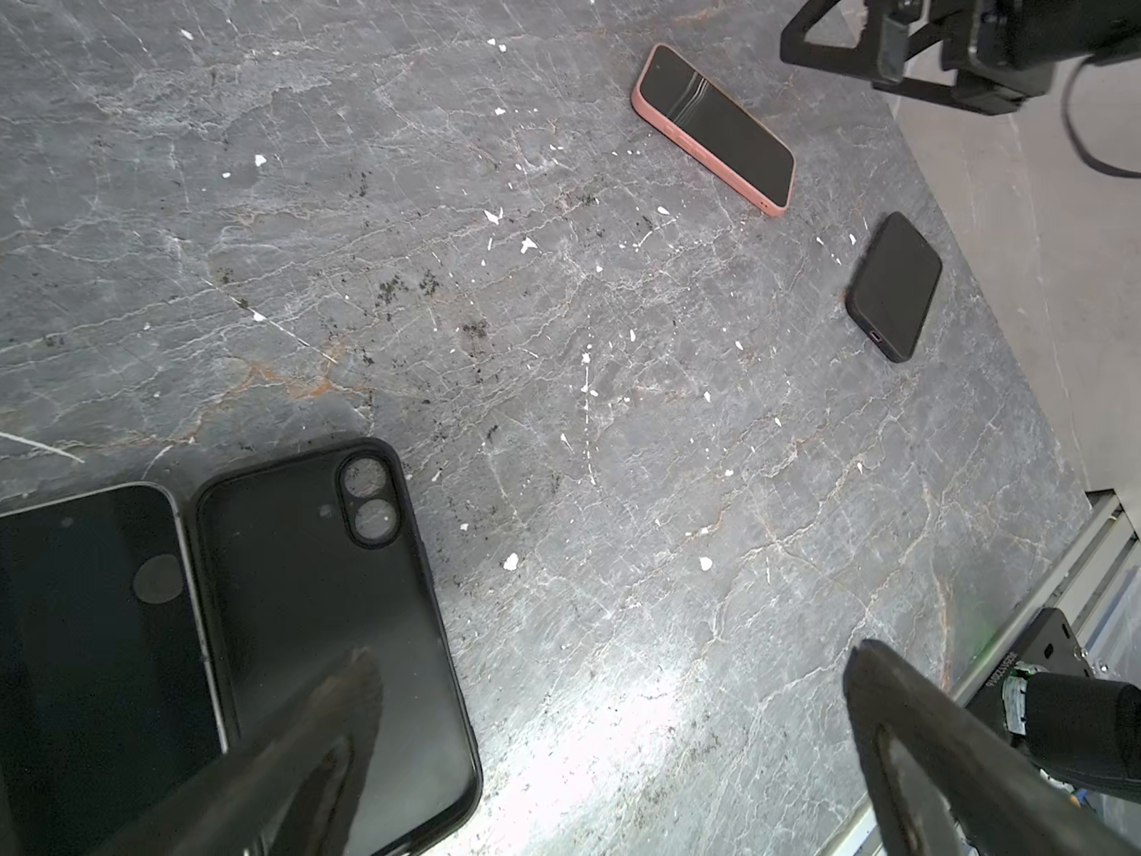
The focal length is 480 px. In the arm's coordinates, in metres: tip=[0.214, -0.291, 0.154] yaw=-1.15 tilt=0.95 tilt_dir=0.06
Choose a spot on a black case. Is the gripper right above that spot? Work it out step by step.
Black case: pixel (333, 637)
Going straight down, the gripper lands at: (479, 649)
Error right in the image ≈ -0.058 m
Error up in the image ≈ 0.006 m
Image right, in the arm's axes = (cos(yaw), sin(yaw)) = (cos(-1.15), sin(-1.15)) = (0.408, -0.913)
Image up, in the arm's axes = (-sin(yaw), cos(yaw)) = (0.913, 0.408)
Move = error right × image right + error up × image up = -0.058 × (0.408, -0.913) + 0.006 × (0.913, 0.408) = (-0.018, 0.055) m
New position = tip + move = (0.214, -0.291) + (-0.018, 0.055) = (0.196, -0.236) m
Length of the move = √((-0.018)² + 0.055²) = 0.058 m
Lined up (within 0.02 m)? 0.058 ≥ 0.02, so no
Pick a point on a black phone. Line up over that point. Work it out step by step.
Black phone: pixel (58, 651)
Going straight down, the gripper lands at: (479, 649)
Error right in the image ≈ -0.137 m
Error up in the image ≈ 0.003 m
Image right, in the arm's axes = (cos(yaw), sin(yaw)) = (cos(-1.15), sin(-1.15)) = (0.408, -0.913)
Image up, in the arm's axes = (-sin(yaw), cos(yaw)) = (0.913, 0.408)
Move = error right × image right + error up × image up = -0.137 × (0.408, -0.913) + 0.003 × (0.913, 0.408) = (-0.053, 0.126) m
New position = tip + move = (0.214, -0.291) + (-0.053, 0.126) = (0.161, -0.165) m
Length of the move = √((-0.053)² + 0.126²) = 0.137 m
Lined up to begin with (within 0.02 m)? 0.137 ≥ 0.02, so no
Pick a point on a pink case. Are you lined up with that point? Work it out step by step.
Pink case: pixel (771, 207)
Going straight down, the gripper lands at: (479, 649)
Error right in the image ≈ 0.201 m
Error up in the image ≈ 0.301 m
Image right, in the arm's axes = (cos(yaw), sin(yaw)) = (cos(-1.15), sin(-1.15)) = (0.408, -0.913)
Image up, in the arm's axes = (-sin(yaw), cos(yaw)) = (0.913, 0.408)
Move = error right × image right + error up × image up = 0.201 × (0.408, -0.913) + 0.301 × (0.913, 0.408) = (0.357, -0.061) m
New position = tip + move = (0.214, -0.291) + (0.357, -0.061) = (0.571, -0.352) m
Length of the move = √(0.357² + (-0.061)²) = 0.362 m
Lined up (within 0.02 m)? 0.362 ≥ 0.02, so no
